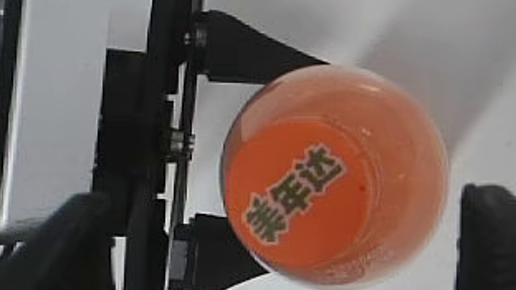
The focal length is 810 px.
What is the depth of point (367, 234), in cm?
17.1
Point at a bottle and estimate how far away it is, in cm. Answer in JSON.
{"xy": [333, 158], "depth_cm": 16.3}
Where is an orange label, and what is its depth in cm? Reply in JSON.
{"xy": [300, 178], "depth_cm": 16.3}
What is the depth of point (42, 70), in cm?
21.4
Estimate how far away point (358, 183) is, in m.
0.16
